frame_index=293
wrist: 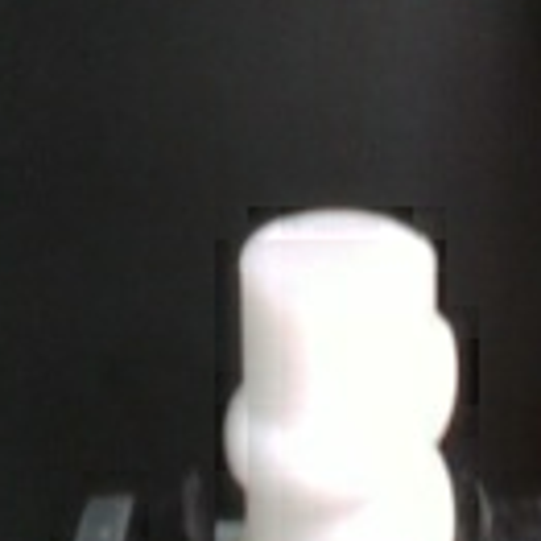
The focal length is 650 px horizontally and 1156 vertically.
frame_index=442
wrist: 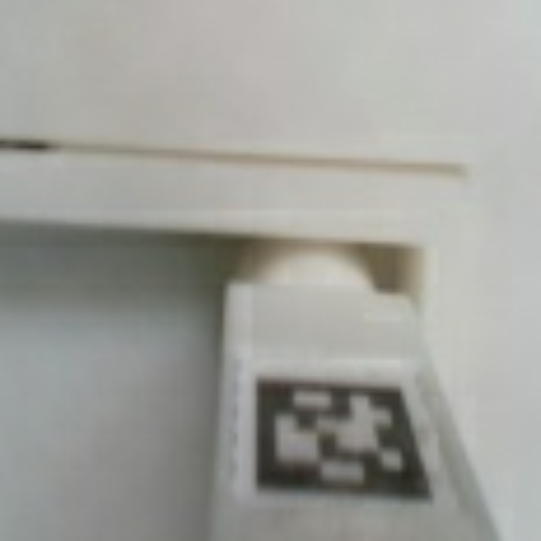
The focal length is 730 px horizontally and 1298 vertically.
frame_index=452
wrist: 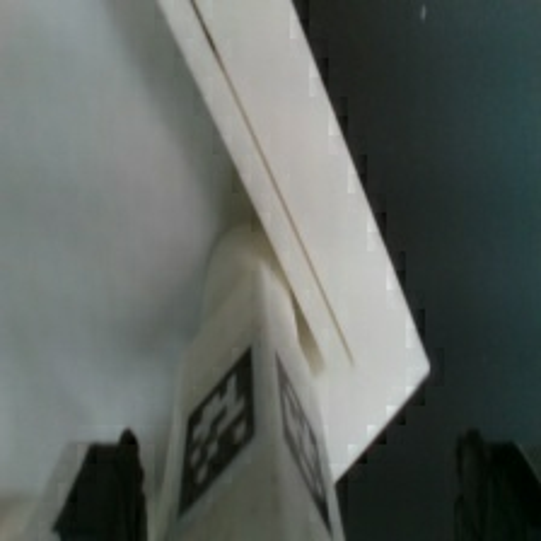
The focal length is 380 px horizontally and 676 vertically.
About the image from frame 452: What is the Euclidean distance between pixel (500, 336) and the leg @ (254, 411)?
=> 136 mm
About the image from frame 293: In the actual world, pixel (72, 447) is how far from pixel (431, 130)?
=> 79 mm
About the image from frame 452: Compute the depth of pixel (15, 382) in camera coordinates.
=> 149 mm
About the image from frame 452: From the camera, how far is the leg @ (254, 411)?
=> 81 mm
